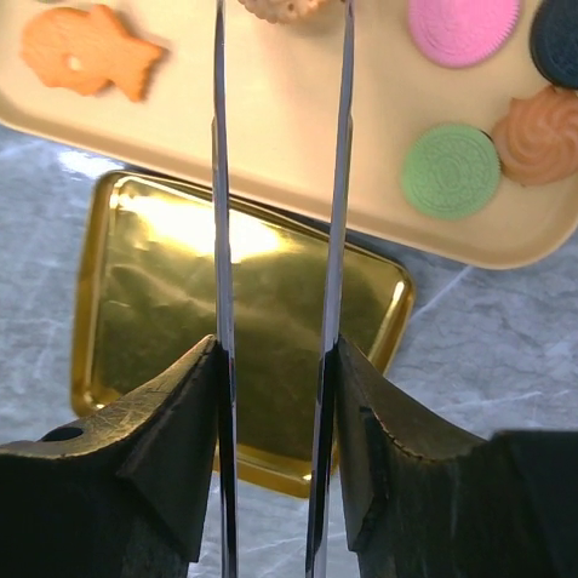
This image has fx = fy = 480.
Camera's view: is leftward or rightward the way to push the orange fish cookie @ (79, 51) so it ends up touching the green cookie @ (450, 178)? rightward
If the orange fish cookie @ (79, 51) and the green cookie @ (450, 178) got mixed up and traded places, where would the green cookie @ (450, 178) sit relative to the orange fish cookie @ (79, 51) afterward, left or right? left
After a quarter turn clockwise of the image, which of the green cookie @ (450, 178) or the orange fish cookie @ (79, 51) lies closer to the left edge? the green cookie
